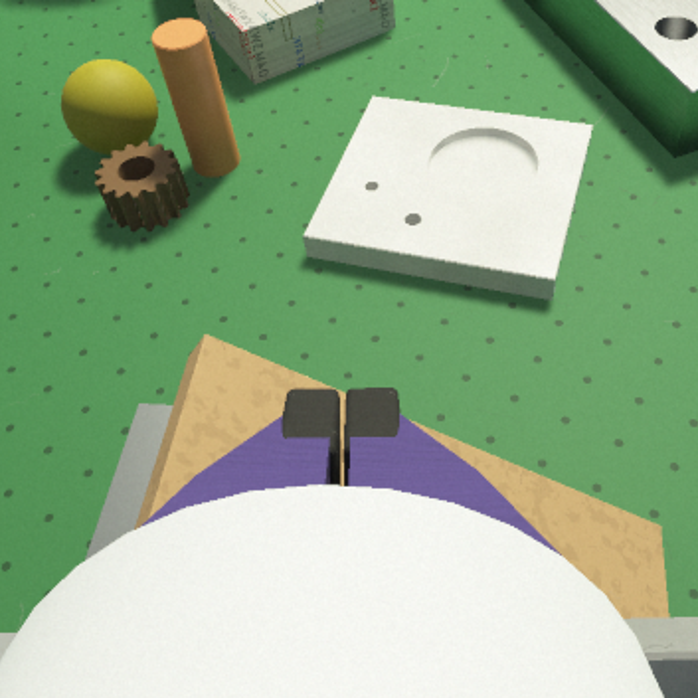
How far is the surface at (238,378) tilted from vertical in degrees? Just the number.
55
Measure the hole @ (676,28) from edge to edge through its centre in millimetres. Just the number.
18
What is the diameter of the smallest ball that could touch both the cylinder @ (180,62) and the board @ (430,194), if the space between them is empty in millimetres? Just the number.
48
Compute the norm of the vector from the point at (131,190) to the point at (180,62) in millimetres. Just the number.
53
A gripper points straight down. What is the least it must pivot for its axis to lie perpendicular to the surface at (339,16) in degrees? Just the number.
90
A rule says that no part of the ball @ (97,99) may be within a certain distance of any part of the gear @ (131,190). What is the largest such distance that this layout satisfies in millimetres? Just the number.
7
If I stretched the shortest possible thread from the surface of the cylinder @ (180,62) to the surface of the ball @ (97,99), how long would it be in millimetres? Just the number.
16
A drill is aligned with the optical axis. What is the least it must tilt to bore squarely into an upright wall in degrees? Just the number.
52
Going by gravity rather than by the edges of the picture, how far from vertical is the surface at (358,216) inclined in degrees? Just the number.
90
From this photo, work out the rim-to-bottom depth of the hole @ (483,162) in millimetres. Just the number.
4
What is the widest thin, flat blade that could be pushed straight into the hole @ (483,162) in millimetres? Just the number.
45
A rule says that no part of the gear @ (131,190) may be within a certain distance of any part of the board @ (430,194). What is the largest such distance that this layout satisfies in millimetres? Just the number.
59
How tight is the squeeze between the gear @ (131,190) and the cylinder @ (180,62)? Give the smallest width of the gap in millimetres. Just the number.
8
